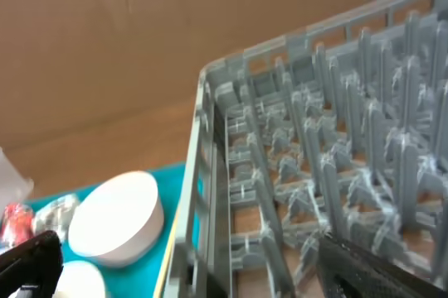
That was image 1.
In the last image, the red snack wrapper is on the left.
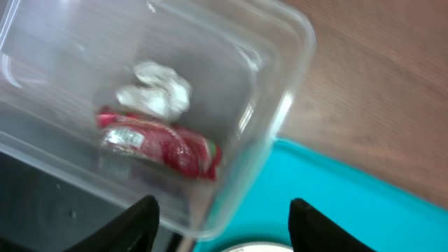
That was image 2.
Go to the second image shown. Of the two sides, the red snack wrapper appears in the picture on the left.
